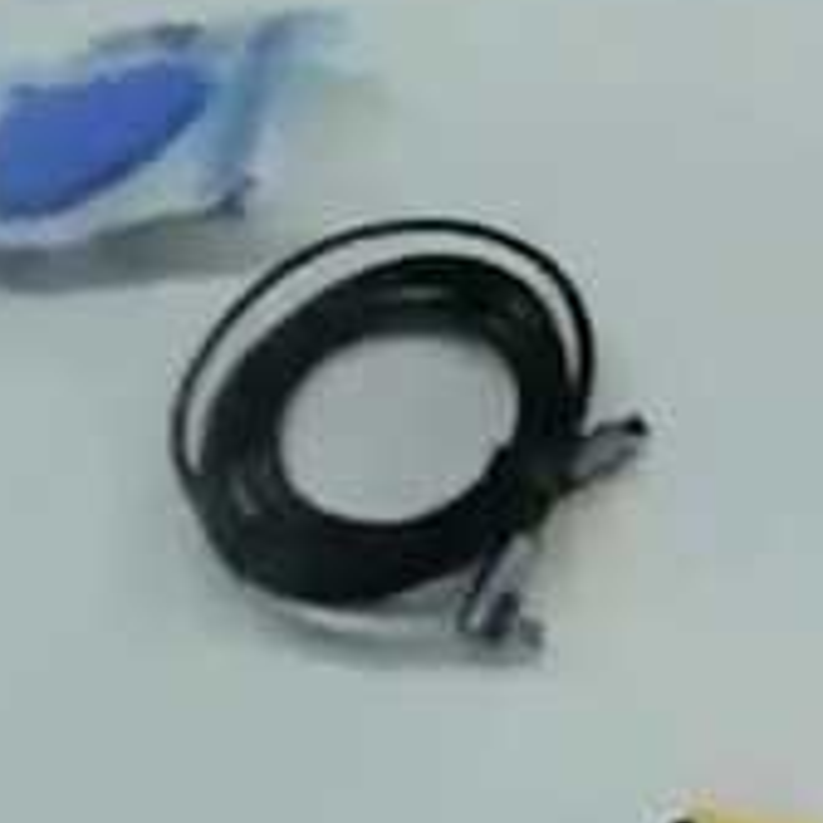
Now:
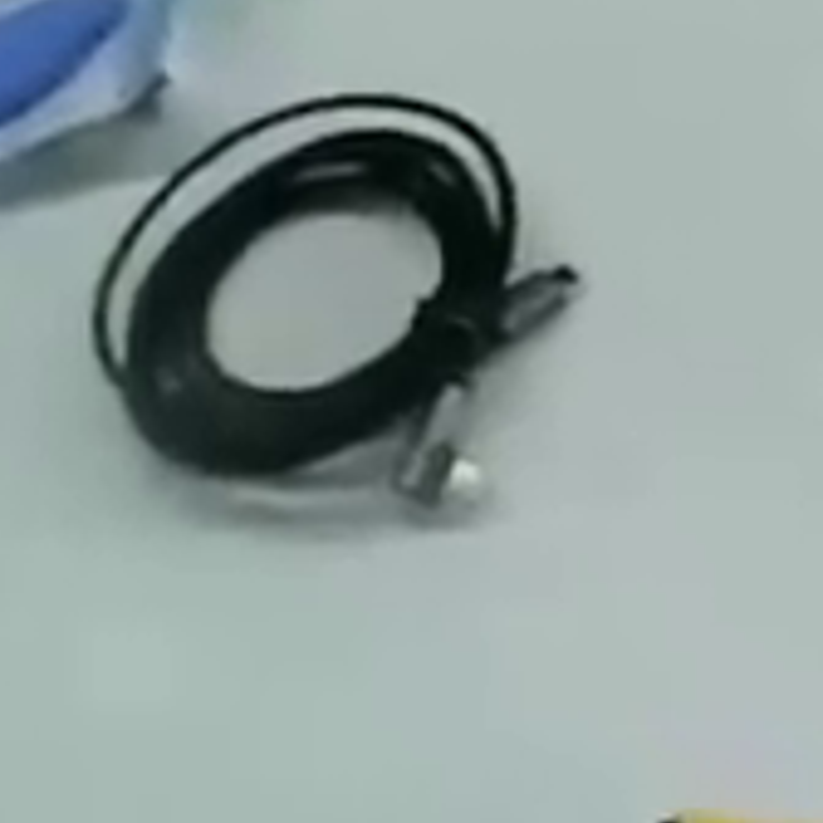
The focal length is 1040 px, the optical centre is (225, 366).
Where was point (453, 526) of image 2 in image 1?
[517, 665]
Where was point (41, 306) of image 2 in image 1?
[112, 396]
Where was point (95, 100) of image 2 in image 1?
[176, 191]
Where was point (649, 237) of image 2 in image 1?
[715, 393]
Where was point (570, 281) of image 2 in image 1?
[641, 432]
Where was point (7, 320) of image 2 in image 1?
[75, 407]
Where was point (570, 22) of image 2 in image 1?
[651, 157]
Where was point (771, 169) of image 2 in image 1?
out of view
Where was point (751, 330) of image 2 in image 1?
[806, 496]
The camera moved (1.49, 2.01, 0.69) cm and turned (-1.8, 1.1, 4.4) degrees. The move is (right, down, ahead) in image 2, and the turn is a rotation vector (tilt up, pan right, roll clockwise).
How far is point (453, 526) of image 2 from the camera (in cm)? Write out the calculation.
In image 1: (517, 665)
Lens distortion: too large to triangulate
Depth by eye ~ 20.7 cm
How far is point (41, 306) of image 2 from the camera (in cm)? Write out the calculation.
In image 1: (112, 396)
Lens distortion: small
With the camera's turn undone = (112, 396) rotated by (1.8, -1.1, -4.4) degrees = (93, 373)
Parallax in y = 373 - 306 = 67 px
Pixels from centre = 373 - 366 = 7 px
Depth = (focal length * move down - pixels from centre * move ahead) / parallax = (1040 * 2.01 - 7 * 0.69) / 67 = (2090.4 - 4.83) / 67 = 2085.57 / 67 = 31.1 cm
